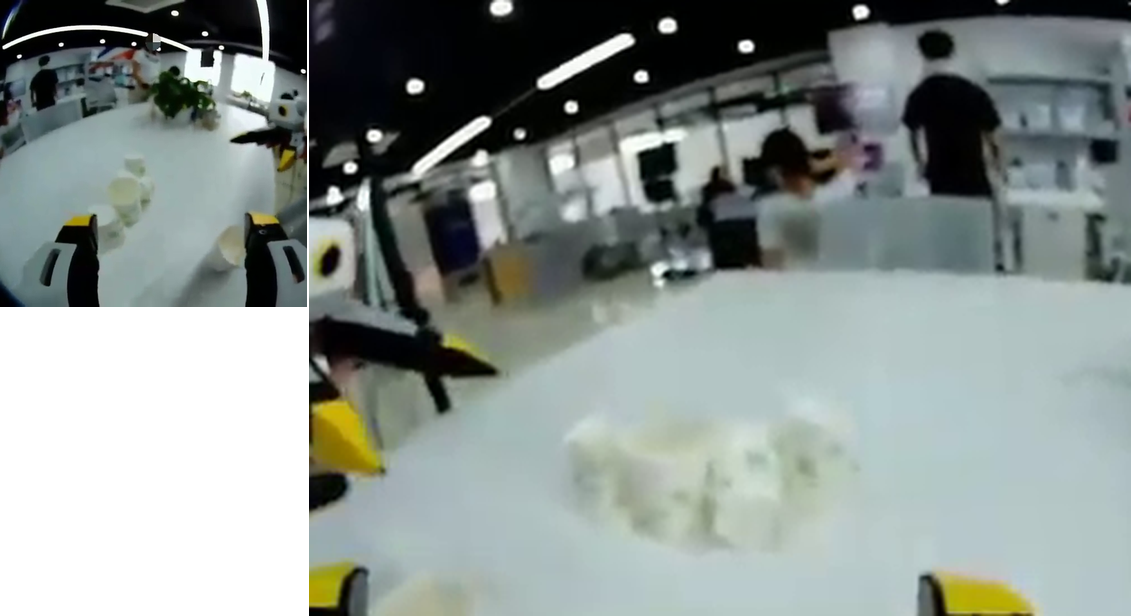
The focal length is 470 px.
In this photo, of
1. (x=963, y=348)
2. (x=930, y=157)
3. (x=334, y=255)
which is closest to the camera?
(x=334, y=255)

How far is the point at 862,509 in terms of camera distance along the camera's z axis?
1.126 ft

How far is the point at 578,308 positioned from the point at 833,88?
3.15 m

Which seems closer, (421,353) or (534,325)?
(421,353)

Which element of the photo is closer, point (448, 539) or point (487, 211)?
point (448, 539)

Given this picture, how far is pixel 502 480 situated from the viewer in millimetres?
448

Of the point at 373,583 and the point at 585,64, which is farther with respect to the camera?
the point at 585,64

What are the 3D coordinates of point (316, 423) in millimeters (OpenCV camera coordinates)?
(-198, 53, 167)

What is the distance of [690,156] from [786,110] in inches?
48.86

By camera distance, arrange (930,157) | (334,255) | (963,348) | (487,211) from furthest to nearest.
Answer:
(487,211), (930,157), (963,348), (334,255)

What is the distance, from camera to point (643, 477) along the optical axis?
329 millimetres

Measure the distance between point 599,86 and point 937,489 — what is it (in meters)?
5.48

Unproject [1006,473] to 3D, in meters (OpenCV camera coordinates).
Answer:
(0.259, 0.132, 0.344)

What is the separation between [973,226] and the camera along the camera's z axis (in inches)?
37.31

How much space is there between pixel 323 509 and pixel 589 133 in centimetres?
515.1

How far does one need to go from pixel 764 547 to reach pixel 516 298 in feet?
16.42

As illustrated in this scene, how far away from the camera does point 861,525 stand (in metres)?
0.33

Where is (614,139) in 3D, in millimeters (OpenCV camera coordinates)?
(-1108, -1909, 5006)

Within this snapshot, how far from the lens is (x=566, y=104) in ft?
15.87

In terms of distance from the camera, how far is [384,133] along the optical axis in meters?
4.11

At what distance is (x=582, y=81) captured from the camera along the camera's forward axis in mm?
4835

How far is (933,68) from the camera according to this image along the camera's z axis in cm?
209.2

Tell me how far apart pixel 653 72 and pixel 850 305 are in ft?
16.46
